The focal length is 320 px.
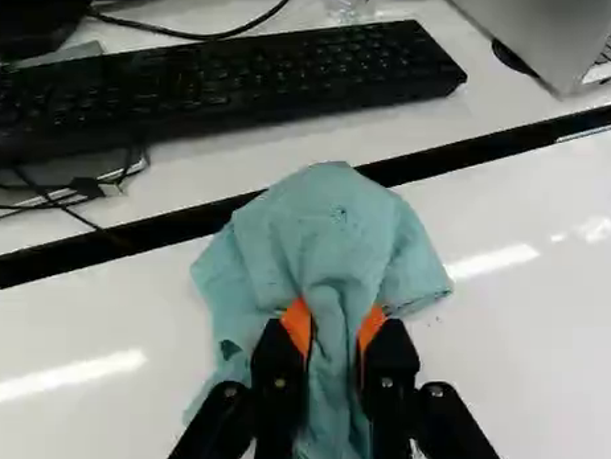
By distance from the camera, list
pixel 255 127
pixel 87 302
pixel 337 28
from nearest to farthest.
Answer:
pixel 87 302, pixel 255 127, pixel 337 28

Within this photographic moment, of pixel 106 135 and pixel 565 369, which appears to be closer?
pixel 565 369

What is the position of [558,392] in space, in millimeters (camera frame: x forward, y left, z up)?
(170, -153, -98)

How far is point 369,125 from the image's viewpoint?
0.29 meters

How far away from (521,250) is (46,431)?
329 mm

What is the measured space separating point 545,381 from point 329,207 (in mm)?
171

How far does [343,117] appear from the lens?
30.1 cm

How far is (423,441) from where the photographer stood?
4.37 inches

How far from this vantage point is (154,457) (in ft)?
0.56

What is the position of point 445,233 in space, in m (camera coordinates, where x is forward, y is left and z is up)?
(0.234, -0.106, -0.003)

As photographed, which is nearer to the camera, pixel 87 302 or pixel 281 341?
pixel 281 341

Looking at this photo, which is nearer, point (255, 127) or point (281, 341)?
point (281, 341)

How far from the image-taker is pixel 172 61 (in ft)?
1.03

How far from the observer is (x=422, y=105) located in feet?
0.99

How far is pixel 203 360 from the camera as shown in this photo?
7.79 inches

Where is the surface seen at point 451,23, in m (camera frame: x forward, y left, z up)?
(0.371, -0.169, 0.237)

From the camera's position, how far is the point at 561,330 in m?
0.19

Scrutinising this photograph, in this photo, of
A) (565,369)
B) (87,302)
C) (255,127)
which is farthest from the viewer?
(255,127)

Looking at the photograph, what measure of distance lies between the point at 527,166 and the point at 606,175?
66mm

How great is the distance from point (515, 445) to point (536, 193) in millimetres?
189

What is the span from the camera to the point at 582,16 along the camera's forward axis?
24.7 centimetres

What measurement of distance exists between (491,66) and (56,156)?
1.349 feet

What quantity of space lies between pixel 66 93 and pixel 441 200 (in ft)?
1.09
